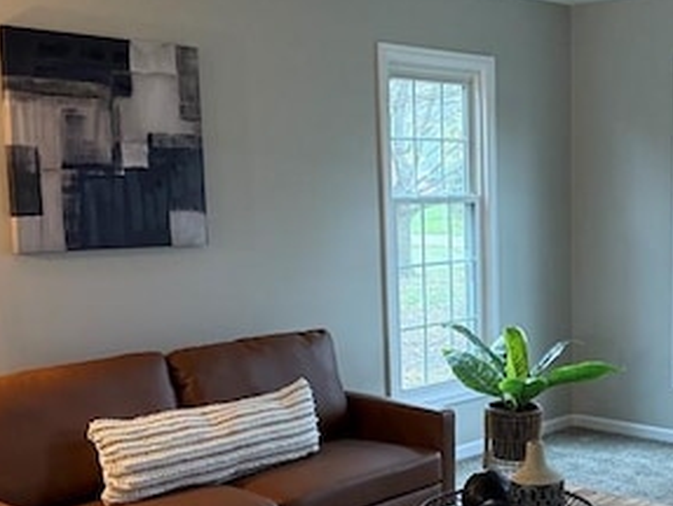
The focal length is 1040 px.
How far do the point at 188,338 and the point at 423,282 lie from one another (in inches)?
55.9

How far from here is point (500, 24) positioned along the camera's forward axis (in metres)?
5.47

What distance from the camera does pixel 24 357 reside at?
380 cm

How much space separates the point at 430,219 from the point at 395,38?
2.95 ft

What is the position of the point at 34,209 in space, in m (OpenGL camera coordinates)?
(-1.03, 0.14, -3.78)

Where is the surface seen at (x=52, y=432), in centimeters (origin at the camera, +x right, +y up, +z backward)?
(-90, -58, -342)

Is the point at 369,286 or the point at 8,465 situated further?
the point at 369,286

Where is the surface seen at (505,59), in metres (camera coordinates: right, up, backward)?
(0.89, 1.02, -5.50)

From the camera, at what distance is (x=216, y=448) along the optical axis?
3.53 m

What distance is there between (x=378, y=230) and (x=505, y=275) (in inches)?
37.8

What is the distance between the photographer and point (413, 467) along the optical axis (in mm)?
3775

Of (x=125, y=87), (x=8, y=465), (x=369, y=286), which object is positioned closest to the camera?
(x=8, y=465)

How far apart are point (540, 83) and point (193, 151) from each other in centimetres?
231

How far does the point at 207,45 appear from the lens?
4293 millimetres

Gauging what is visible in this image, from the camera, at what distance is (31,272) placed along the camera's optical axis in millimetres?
3813

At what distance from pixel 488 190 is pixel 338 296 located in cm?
114

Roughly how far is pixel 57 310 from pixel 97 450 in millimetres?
644

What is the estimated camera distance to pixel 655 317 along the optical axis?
218 inches

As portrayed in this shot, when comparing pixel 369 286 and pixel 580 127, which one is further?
pixel 580 127

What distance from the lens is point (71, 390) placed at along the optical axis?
3535mm

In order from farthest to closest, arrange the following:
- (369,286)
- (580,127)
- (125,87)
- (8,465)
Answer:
(580,127), (369,286), (125,87), (8,465)

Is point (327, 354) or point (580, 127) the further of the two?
point (580, 127)

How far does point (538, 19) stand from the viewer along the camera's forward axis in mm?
5675
